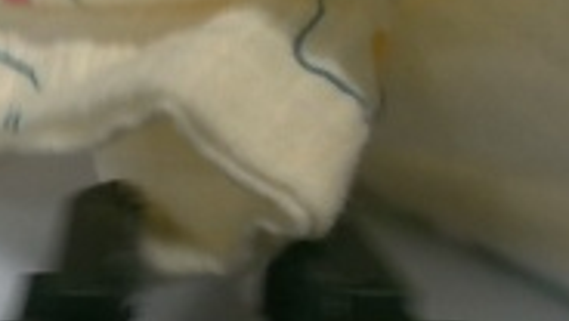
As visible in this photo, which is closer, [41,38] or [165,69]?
[165,69]

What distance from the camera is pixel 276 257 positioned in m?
0.089

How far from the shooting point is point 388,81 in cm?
10.0

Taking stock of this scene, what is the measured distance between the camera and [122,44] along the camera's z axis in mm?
125

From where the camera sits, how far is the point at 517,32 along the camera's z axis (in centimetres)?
8.8

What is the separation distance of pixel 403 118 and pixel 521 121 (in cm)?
1.6

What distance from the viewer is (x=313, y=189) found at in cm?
8.4

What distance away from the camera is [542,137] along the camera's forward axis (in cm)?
9.6

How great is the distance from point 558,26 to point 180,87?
0.043m

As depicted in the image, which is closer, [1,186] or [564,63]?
[564,63]

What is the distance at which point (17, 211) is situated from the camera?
0.115 meters

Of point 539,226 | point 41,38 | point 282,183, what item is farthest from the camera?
point 41,38

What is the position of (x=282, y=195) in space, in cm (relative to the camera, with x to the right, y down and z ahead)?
(-0.1, 0.4, 8.2)

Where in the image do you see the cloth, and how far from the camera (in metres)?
[211,199], 0.089 metres

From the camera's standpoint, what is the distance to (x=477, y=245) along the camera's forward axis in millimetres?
112

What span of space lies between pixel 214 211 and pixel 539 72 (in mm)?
43

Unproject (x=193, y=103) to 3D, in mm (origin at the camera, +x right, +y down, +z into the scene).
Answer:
(-11, -7, 81)
